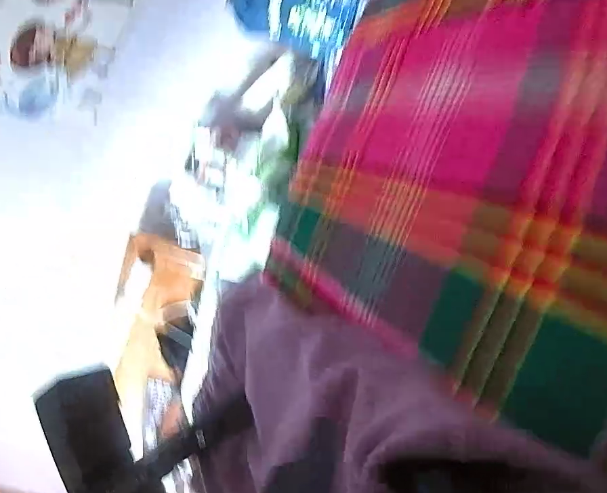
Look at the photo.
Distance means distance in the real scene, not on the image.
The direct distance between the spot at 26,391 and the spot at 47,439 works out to 176.1 centimetres.
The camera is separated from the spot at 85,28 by 126.6 centimetres.
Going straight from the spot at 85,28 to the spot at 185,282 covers 108.1 centimetres.
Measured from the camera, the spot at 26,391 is 151.2 centimetres away.
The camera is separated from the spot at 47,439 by 22.8 centimetres.
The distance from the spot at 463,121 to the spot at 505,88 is 2.5 centimetres.
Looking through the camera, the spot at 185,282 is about 147.6 centimetres away.
